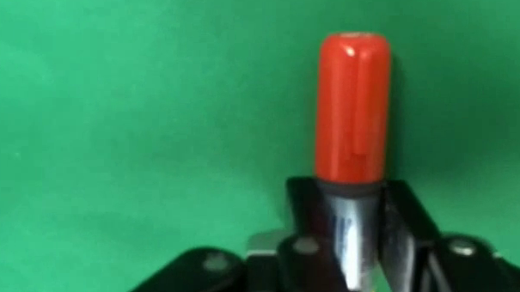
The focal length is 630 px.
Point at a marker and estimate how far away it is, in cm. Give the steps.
Position in the image: (355, 54)
Endpoints: (315, 168), (382, 172)
Size in pixels = √((382 - 315)² + (172 - 168)²) = 67 px
Real size ≈ 1.7 cm
Depth = focal length · real size / size in pixels = 630 · 1.7 / 67 = 16.0 cm
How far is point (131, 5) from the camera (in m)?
0.168
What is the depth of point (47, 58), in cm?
17.4
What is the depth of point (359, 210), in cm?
16.0
